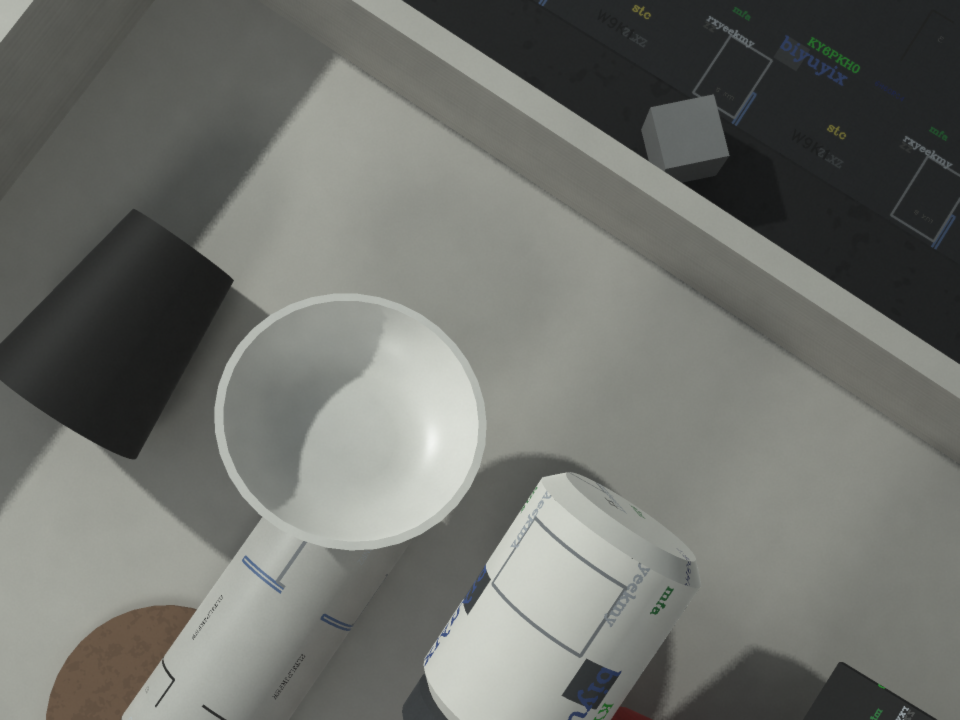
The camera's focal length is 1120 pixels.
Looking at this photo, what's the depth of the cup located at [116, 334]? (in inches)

16.5 inches

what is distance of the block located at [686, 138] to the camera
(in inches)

18.4 inches

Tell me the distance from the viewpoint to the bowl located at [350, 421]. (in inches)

16.5 inches

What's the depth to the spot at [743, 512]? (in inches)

18.5 inches

